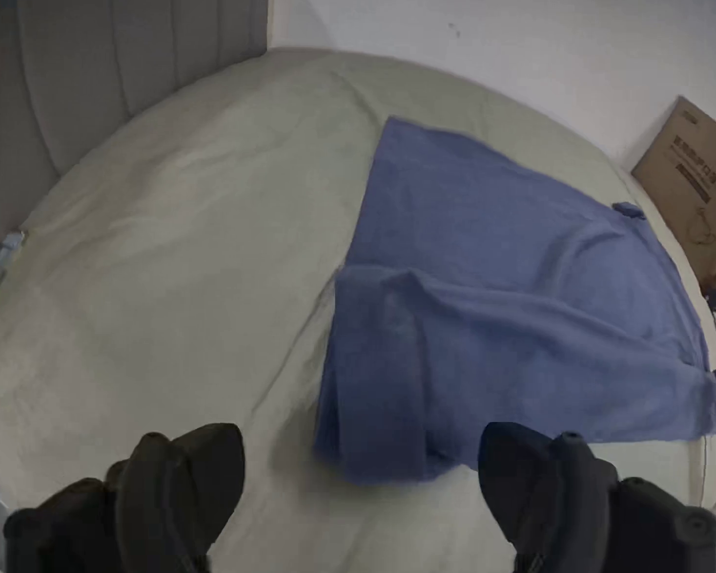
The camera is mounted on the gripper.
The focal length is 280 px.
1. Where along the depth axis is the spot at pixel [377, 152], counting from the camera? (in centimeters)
Roughly 27 cm from the viewpoint.
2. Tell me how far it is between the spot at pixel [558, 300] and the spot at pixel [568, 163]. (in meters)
My estimate is 0.44 m.
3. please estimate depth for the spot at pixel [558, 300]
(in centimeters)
19 cm.
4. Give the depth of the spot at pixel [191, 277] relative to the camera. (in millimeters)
Close to 161 mm.
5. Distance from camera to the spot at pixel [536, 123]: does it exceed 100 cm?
no
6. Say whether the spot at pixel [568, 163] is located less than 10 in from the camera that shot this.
no
